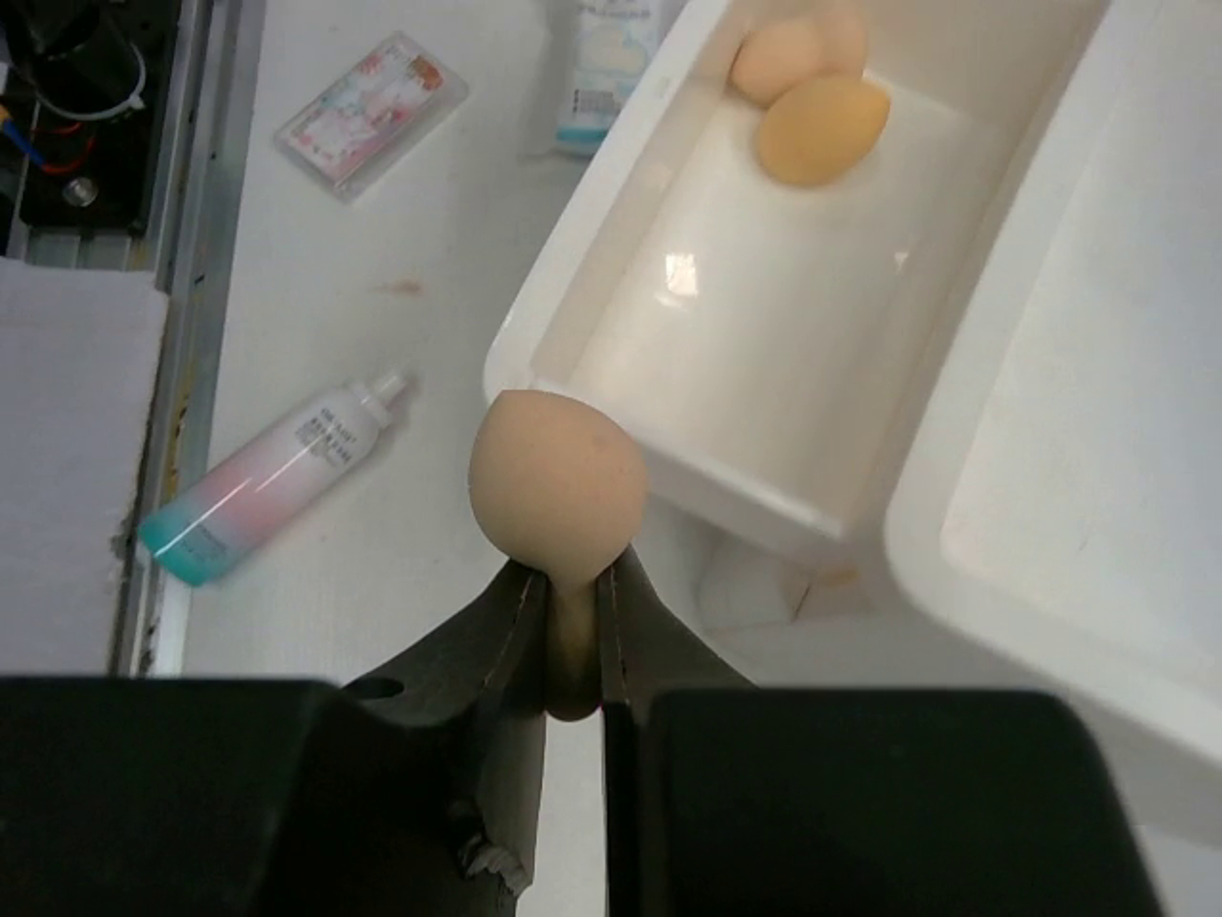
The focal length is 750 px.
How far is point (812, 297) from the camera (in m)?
0.313
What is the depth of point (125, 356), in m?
0.440
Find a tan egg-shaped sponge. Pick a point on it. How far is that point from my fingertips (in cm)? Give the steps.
Where the fingertips would meet: pixel (579, 553), depth ≈ 14.9 cm
Tan egg-shaped sponge: pixel (821, 128), depth ≈ 29.8 cm
Forward = object depth - fingertip depth = 29.8 - 14.9 = 14.9 cm
Right of the fingertips ≈ 9.1 cm
Down from the fingertips ≈ -15.3 cm
Distance = sqrt(forward^2 + right^2 + down^2) = sqrt(14.9^2 + 9.1^2 + (-15.3)^2) = 23.2 cm
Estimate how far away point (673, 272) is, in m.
0.309
